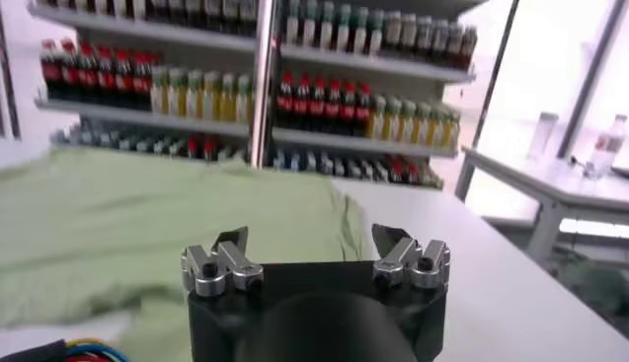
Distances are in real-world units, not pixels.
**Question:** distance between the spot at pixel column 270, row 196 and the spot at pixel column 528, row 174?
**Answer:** 0.91 m

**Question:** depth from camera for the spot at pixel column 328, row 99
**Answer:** 1.49 m

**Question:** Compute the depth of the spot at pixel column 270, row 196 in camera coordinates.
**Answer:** 0.57 m

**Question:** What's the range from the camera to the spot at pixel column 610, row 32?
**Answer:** 1.98 m

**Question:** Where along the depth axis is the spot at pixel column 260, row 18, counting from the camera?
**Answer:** 1.28 m

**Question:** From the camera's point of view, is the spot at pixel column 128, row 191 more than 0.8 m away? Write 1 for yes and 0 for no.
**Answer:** 0

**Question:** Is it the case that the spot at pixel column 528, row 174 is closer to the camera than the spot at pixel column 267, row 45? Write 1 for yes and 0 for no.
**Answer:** 1

